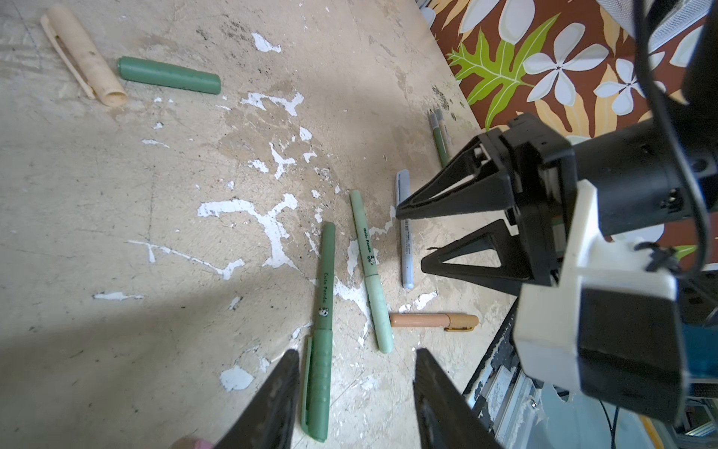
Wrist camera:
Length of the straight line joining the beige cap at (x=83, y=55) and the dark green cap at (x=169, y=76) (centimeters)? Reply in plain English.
The direct distance between the beige cap at (x=83, y=55) and the dark green cap at (x=169, y=76) works out to 4.0 cm.
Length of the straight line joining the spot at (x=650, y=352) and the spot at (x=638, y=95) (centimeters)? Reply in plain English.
The direct distance between the spot at (x=650, y=352) and the spot at (x=638, y=95) works out to 65.5 cm.
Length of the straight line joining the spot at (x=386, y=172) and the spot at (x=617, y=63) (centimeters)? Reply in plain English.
The direct distance between the spot at (x=386, y=172) and the spot at (x=617, y=63) works out to 56.2 cm.
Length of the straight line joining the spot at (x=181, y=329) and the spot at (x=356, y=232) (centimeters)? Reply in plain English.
The direct distance between the spot at (x=181, y=329) and the spot at (x=356, y=232) works out to 14.6 cm.
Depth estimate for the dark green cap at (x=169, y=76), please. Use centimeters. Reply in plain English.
In camera coordinates, the dark green cap at (x=169, y=76) has a depth of 17.1 cm.
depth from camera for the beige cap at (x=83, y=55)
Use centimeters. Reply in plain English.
The depth of the beige cap at (x=83, y=55) is 14.2 cm.
